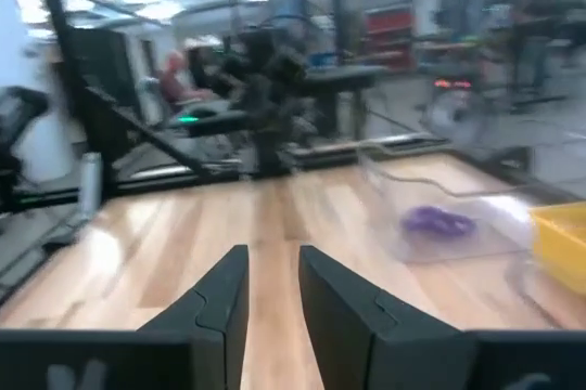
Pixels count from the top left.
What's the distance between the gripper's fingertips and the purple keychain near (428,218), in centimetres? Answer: Roughly 40.6 cm.
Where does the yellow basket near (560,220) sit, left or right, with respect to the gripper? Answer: From what I can see, right.
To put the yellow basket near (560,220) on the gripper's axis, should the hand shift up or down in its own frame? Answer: To aim directly at the yellow basket near (560,220), the end effector must shift, in its own frame, down.
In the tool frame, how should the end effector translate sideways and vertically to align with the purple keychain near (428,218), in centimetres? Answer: Move 22.7 cm to the right and 12.6 cm down.
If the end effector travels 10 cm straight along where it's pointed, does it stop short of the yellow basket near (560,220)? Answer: Yes.
